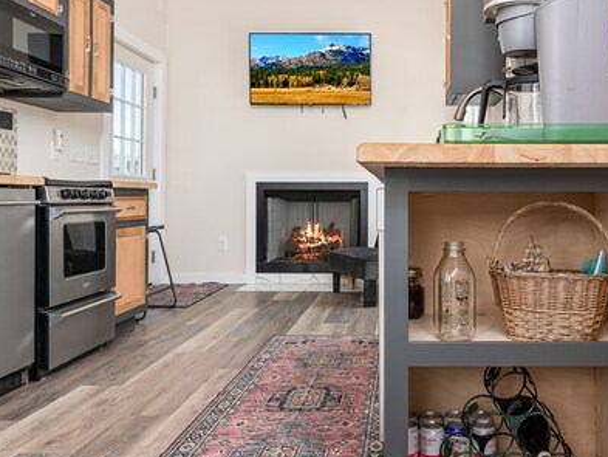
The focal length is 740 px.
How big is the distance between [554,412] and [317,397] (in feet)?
4.31

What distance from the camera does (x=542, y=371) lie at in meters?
1.81

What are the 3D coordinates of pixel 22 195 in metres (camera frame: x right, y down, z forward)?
(-1.15, -0.13, 3.01)

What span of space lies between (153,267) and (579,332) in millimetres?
5630

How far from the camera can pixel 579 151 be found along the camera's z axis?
1.41 m

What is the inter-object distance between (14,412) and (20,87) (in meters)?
1.78

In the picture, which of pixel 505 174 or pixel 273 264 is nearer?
pixel 505 174

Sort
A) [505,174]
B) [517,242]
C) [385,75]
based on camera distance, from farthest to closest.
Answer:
1. [385,75]
2. [517,242]
3. [505,174]

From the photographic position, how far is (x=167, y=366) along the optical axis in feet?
11.5

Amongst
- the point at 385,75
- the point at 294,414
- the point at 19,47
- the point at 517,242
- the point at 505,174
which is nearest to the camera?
the point at 505,174

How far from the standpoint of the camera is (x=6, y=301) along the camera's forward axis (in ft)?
9.44

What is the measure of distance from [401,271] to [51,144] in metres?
3.59

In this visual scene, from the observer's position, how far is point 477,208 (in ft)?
5.93

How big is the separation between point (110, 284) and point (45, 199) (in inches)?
33.1

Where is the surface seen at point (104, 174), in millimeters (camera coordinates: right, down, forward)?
(-1456, -394, 5379)

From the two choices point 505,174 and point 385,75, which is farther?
point 385,75

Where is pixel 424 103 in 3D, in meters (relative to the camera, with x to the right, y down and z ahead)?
(1.10, -1.14, 6.77)

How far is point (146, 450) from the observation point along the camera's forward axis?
230 centimetres

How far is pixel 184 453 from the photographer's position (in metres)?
2.26

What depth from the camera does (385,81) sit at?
6.81 meters

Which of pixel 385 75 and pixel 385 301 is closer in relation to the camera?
pixel 385 301

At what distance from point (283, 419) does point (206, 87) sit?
15.7 feet

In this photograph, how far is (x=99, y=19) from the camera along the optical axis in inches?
177
